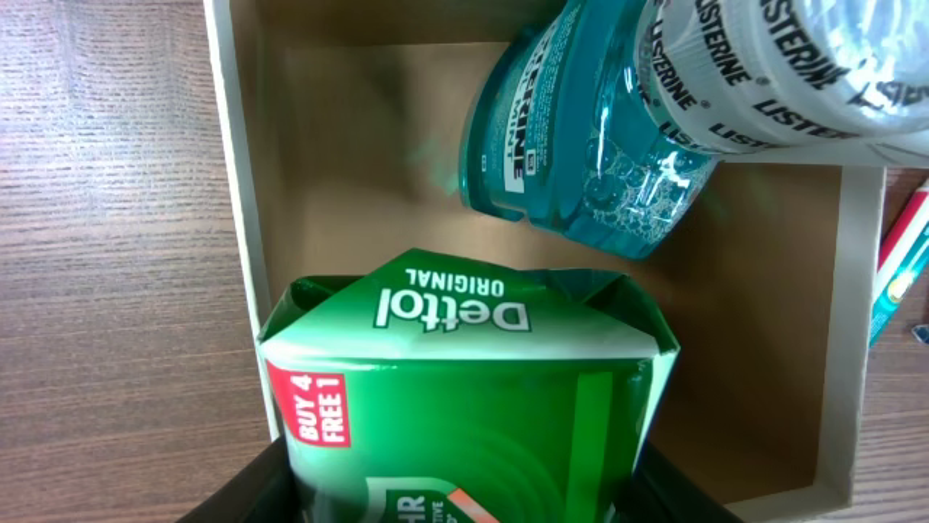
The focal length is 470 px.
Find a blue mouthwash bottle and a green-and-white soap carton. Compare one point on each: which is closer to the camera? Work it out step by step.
Blue mouthwash bottle: pixel (572, 164), depth ≈ 9.8 cm
Green-and-white soap carton: pixel (469, 372), depth ≈ 6.0 cm
Compare the depths: 6.0 < 9.8
Answer: green-and-white soap carton
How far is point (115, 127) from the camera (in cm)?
19.2
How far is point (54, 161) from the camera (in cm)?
19.0
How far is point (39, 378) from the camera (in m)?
0.202
